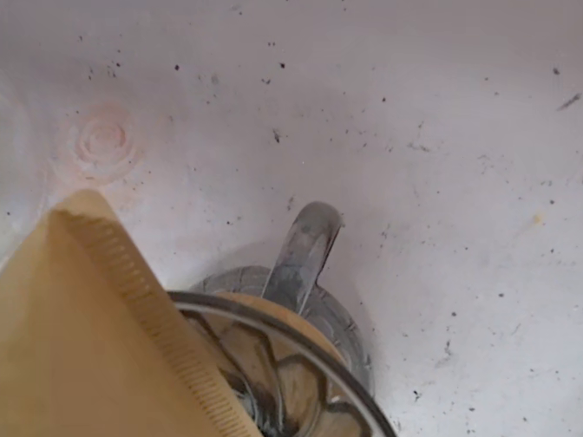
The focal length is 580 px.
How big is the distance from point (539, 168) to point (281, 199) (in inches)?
4.75

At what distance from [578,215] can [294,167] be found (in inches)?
5.27

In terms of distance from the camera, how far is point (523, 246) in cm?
28.1

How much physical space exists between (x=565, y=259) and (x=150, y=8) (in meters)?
0.229

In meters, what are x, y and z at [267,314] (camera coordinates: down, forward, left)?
(0.019, 0.114, 0.005)

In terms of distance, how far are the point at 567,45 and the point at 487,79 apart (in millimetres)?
37

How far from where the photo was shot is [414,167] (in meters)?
0.288

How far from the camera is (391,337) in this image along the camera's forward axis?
28.1 cm

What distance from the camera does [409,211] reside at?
0.286 m

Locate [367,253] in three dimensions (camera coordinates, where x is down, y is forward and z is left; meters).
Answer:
(0.018, 0.286, -0.036)

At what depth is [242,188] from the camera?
29.4 centimetres

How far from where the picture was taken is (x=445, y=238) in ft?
0.932

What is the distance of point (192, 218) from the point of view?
0.295 meters

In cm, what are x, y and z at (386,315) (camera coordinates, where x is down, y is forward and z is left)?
(4.6, 28.2, -4.6)

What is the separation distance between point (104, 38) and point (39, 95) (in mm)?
43

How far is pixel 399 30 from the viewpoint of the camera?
0.295 meters

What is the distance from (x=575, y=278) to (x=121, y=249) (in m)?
0.239

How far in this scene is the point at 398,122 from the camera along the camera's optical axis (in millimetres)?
291
